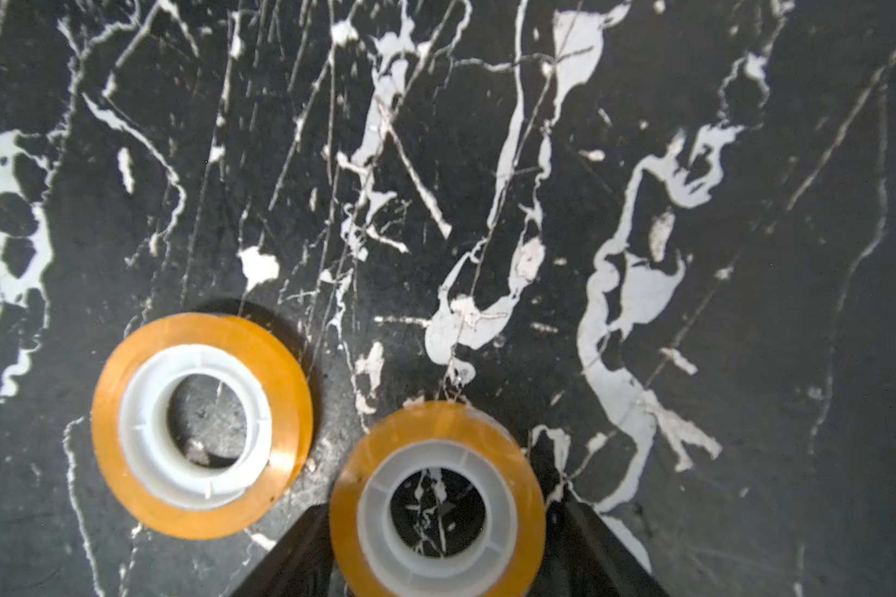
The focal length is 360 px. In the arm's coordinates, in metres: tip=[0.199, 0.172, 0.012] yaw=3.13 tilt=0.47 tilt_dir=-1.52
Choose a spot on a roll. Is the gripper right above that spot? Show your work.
Roll: at (188, 501)
Spot straight below the gripper: (451, 516)
Offset right in the image ~ -0.068 m
Offset up in the image ~ 0.005 m
Image right, in the arm's axes = (cos(yaw), sin(yaw)) = (cos(3.13), sin(3.13)) = (-1.000, 0.012)
Image up, in the arm's axes = (-sin(yaw), cos(yaw)) = (-0.012, -1.000)
Move = offset right * image right + offset up * image up = -0.068 * (-1.000, 0.012) + 0.005 * (-0.012, -1.000) = (0.068, -0.006) m
Target = tip + move = (0.199, 0.172) + (0.068, -0.006) = (0.267, 0.166) m
Length of the move = sqrt(0.068**2 + (-0.006)**2) = 0.068 m
Lined up (within 0.02 m)? 0.068 >= 0.02, so no
